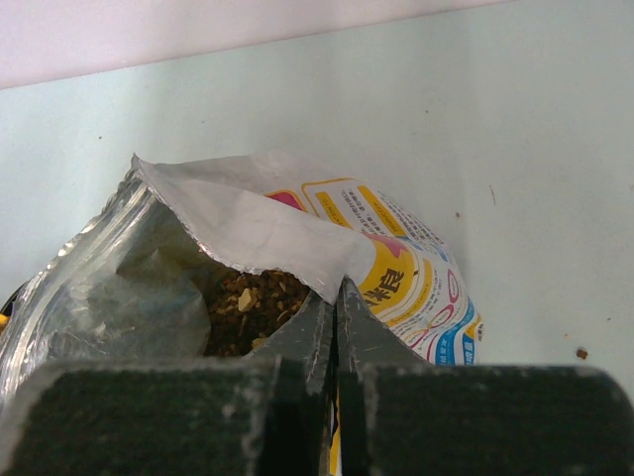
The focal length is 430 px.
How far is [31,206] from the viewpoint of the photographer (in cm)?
60.8

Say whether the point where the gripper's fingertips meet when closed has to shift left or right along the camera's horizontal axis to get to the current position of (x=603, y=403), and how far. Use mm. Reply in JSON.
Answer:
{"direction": "right", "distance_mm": 16}

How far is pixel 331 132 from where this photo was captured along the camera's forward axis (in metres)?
0.550

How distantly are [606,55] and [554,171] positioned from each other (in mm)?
192

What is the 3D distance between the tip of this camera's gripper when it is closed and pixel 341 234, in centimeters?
2.2

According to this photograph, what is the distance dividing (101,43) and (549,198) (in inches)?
26.57

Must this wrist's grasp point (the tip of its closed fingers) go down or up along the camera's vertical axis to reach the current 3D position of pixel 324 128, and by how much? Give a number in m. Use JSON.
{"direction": "up", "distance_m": 0.160}

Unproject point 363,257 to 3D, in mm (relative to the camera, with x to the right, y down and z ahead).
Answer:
(17, 7, 159)

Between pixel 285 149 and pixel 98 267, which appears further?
pixel 285 149

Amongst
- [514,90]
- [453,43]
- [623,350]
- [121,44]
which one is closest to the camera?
[623,350]

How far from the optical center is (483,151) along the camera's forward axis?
48.7 cm

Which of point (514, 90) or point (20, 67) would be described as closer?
point (514, 90)

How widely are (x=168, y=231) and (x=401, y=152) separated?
1.140ft

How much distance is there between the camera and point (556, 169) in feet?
1.497

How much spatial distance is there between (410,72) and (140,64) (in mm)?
438

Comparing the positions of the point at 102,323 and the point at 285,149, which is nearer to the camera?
the point at 102,323

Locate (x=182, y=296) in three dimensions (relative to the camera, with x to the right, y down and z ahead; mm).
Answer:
(-86, 37, 277)

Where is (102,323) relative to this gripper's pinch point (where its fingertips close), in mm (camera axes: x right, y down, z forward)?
(-119, 27, 78)

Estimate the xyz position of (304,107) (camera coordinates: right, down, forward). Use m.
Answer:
(-0.016, -0.176, 0.579)

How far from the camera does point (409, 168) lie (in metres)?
0.498

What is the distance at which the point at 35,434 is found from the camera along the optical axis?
3.3 cm

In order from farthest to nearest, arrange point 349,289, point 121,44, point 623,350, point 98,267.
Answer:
1. point 121,44
2. point 623,350
3. point 98,267
4. point 349,289

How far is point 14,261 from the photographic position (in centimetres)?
56.8

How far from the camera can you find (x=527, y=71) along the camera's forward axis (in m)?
0.525

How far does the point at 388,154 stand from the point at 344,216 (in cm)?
33.1

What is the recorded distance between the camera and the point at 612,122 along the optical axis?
467 mm

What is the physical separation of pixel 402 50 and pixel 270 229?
1.710 feet
